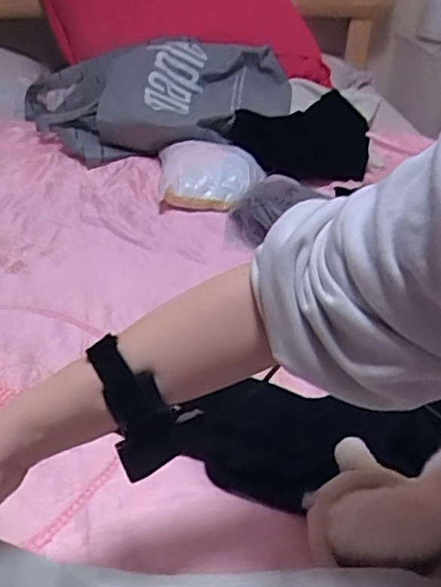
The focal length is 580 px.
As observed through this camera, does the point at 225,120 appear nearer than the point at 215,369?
No

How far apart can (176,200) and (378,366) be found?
2.646 ft

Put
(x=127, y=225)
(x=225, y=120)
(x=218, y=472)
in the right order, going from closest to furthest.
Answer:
(x=218, y=472)
(x=127, y=225)
(x=225, y=120)

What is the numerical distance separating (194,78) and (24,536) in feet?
3.56

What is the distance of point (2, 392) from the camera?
2.299 feet

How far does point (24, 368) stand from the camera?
0.73 m

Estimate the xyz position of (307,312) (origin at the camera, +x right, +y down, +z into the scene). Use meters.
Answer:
(0.050, 0.011, 0.343)

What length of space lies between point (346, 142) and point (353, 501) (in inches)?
40.16

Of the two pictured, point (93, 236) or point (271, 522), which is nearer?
point (271, 522)

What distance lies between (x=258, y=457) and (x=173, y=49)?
1013 mm

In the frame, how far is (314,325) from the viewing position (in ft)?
1.13

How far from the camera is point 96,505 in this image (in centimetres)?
57.8

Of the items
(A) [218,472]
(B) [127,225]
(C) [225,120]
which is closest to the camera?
(A) [218,472]

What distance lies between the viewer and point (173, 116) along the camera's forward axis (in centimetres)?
128.0

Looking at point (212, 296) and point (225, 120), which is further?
point (225, 120)

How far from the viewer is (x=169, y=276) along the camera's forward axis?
3.052ft

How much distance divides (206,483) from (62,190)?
756mm

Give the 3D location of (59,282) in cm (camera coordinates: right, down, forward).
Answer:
(-24.6, -1.6, 89.0)

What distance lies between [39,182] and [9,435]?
0.90 m

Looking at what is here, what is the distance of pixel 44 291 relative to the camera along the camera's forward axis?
0.87 m

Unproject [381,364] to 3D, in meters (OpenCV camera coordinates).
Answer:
(0.095, 0.042, 0.345)

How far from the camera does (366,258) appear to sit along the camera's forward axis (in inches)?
12.82

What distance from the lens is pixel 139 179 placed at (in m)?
1.23
